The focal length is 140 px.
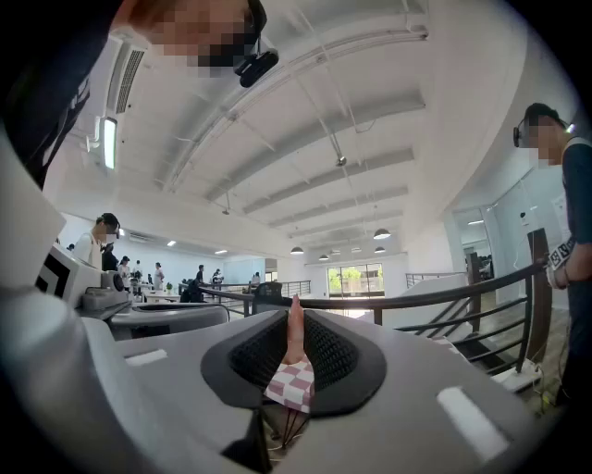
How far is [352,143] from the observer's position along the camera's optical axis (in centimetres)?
240.1

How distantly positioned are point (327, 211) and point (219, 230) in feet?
12.443

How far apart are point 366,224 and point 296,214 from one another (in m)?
2.930

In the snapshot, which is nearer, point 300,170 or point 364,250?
point 300,170

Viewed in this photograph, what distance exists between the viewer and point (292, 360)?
0.310ft

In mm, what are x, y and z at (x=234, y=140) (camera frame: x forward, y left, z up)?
(2177, 1165, 1877)

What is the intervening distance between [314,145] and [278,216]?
3.449 metres

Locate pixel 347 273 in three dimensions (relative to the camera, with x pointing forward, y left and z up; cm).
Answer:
(614.5, -232.5, -152.8)

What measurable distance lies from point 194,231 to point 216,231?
0.721m

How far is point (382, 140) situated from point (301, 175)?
2.029m

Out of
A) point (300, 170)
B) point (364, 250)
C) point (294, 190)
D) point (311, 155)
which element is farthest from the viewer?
point (364, 250)

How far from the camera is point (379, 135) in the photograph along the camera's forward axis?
7.054ft

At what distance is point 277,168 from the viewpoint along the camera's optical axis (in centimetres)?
307.1

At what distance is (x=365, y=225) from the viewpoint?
5.546 m

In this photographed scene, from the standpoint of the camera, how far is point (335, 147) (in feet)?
6.262

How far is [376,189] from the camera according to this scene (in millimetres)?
3859

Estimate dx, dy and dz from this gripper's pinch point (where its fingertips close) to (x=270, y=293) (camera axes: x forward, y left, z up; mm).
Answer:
(1027, 214, -401)

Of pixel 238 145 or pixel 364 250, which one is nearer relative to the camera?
pixel 238 145

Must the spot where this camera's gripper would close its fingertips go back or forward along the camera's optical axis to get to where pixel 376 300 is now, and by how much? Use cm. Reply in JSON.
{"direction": "forward", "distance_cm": 76.2}

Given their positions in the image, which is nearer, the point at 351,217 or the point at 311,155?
the point at 311,155

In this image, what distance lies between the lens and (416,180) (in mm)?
2973

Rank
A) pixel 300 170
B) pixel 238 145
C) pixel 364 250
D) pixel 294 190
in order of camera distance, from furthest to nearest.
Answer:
pixel 364 250 > pixel 294 190 > pixel 300 170 > pixel 238 145

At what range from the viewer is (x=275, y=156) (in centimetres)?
258.5

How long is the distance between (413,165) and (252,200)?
4.795 metres

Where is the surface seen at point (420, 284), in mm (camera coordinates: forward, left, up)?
(1735, -1952, -700)

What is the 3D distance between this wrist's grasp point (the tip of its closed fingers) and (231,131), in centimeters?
296.1

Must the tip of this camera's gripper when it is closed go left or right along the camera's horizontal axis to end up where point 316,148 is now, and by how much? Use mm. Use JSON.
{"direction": "right", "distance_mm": 423}
